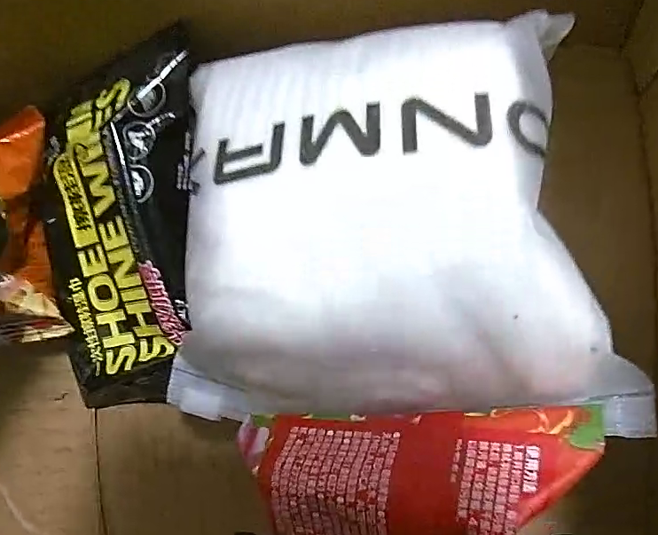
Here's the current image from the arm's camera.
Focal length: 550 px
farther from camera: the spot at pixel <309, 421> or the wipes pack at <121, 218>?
the wipes pack at <121, 218>
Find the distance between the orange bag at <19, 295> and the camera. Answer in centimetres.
17.8 centimeters
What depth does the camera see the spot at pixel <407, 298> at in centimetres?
10.7 centimeters
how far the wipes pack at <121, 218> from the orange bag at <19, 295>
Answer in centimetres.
5.5 centimeters
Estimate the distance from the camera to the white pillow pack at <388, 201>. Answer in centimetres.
10.7 centimeters
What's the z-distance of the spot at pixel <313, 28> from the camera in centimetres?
16.8 centimeters
